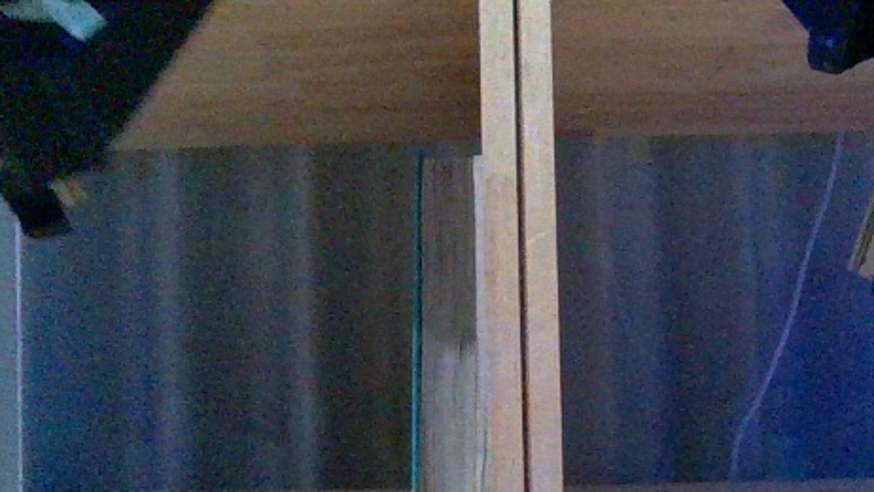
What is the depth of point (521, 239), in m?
0.40
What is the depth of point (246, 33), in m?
0.49
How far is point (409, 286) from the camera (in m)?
0.50
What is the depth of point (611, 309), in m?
0.83
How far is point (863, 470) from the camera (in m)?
0.76
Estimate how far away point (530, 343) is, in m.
0.40
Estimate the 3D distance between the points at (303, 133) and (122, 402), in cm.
45.1
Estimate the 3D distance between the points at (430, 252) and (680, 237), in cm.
33.8
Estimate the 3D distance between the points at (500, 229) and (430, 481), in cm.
18.8
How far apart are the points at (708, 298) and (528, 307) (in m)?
0.49
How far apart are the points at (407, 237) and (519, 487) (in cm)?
20.2
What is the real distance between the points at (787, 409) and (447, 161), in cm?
47.8
